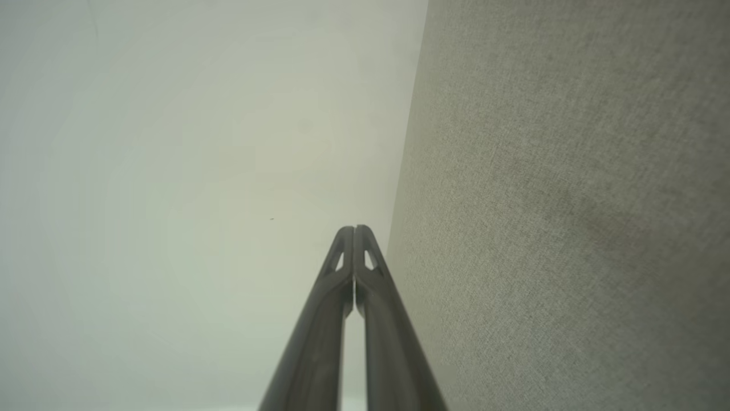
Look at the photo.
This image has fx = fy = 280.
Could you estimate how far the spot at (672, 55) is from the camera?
3.9 inches
